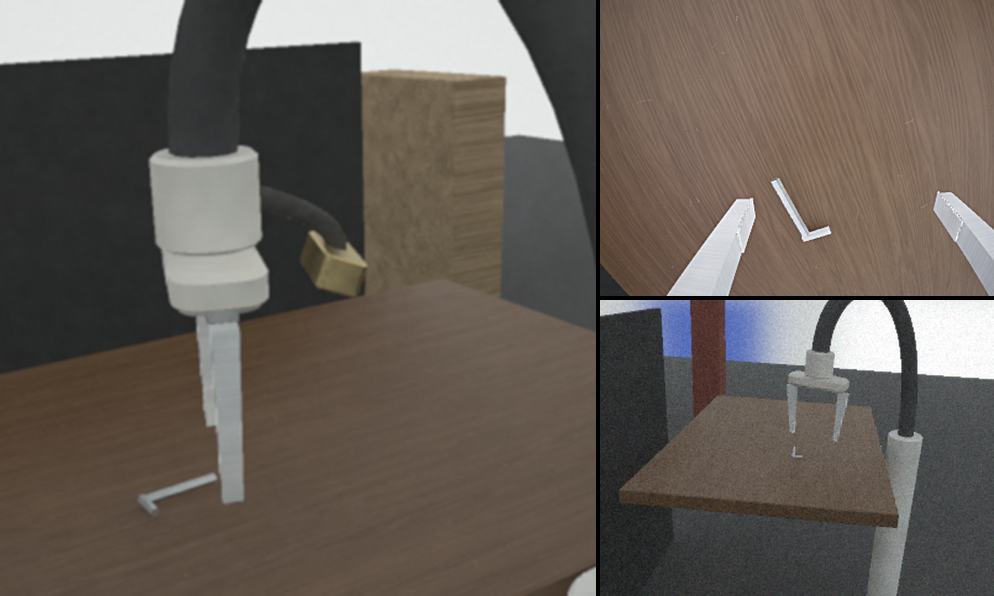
the hex key located at (795, 215) camera range: 0.175 m.
measured depth of the point at (773, 75): 0.146 m.
camera depth of the point at (735, 167): 0.171 m.
the point at (768, 134)-the point at (915, 251) closer to camera: The point at (768, 134).
direct distance the point at (892, 204)–the hex key located at (795, 215): 0.072 m.
sensor-to-point at (892, 204) distance: 0.173 m.
the point at (981, 83) distance from viewpoint: 0.134 m.
